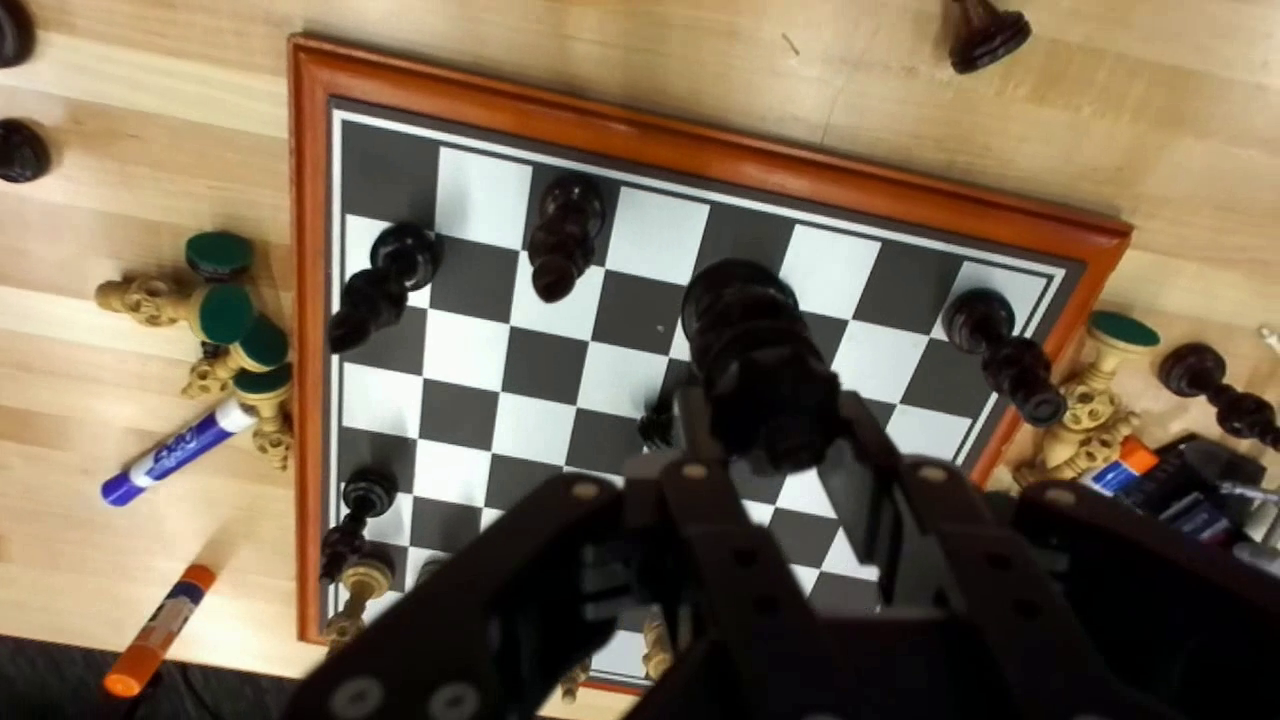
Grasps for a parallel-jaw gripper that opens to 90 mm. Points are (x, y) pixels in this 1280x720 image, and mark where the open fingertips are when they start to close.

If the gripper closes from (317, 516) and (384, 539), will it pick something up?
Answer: Yes

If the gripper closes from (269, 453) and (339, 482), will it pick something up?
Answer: No

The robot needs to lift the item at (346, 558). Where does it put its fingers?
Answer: [[311, 515], [386, 546]]

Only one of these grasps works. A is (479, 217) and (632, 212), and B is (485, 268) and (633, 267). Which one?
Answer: B

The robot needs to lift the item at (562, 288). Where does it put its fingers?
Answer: [[557, 319], [568, 177]]

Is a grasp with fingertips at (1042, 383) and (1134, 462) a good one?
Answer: No

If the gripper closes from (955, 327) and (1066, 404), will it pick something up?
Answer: Yes

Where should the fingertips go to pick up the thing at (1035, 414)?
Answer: [[968, 383], [1059, 337]]

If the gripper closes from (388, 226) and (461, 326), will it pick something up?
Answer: No

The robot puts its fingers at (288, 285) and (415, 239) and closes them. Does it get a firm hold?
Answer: No

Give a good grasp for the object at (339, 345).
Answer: [[308, 303], [430, 301]]

